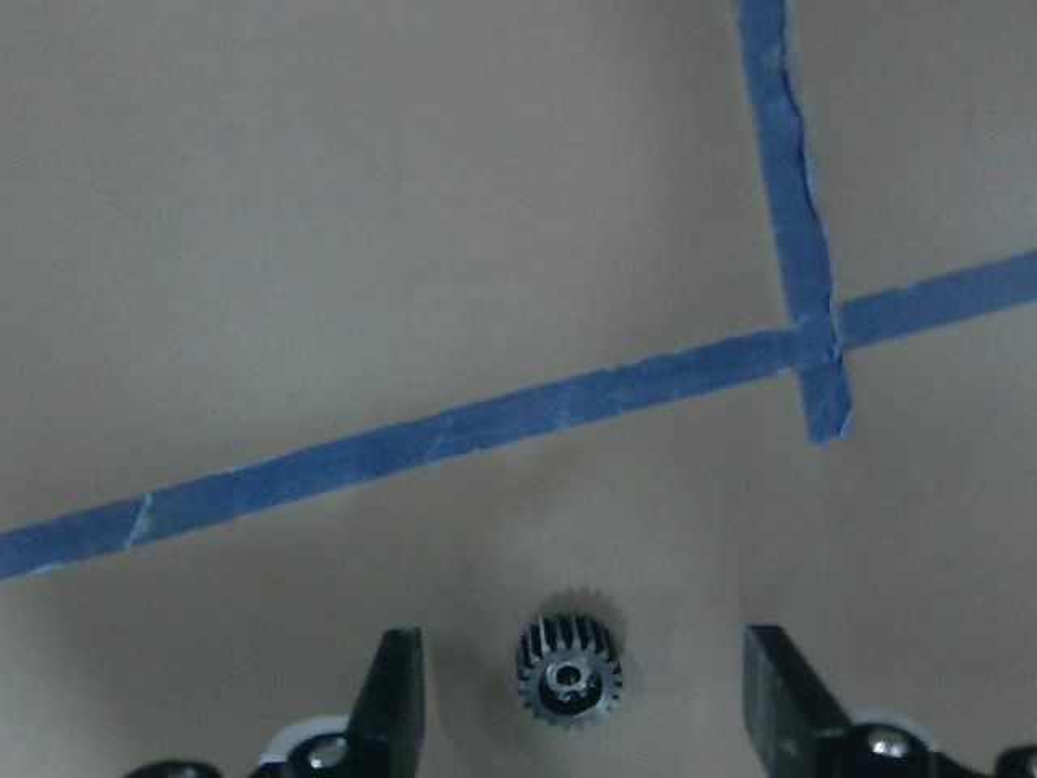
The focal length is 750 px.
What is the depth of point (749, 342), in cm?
14.9
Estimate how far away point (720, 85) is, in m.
0.14
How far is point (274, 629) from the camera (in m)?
0.16
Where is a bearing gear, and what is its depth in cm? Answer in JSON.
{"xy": [571, 673], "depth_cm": 16.2}
